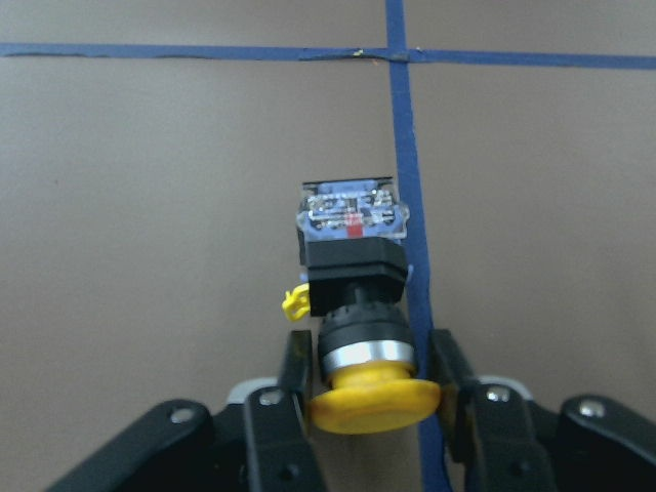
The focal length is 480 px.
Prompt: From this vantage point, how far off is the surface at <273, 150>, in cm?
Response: 25.0 cm, roughly.

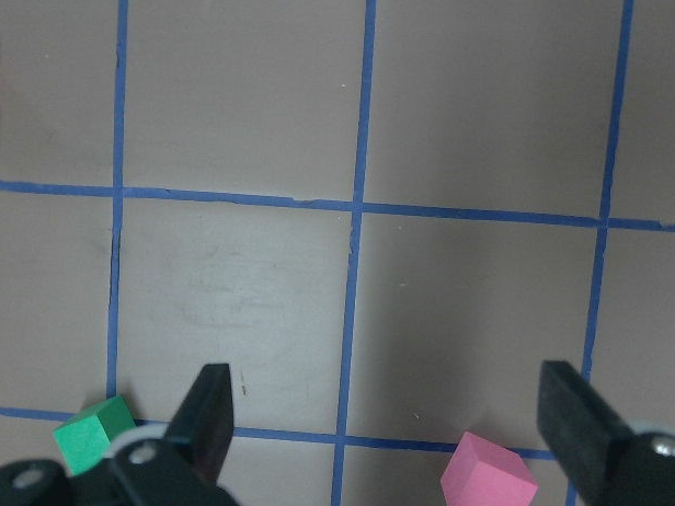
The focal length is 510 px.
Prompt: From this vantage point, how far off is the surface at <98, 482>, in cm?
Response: 9.9 cm, roughly.

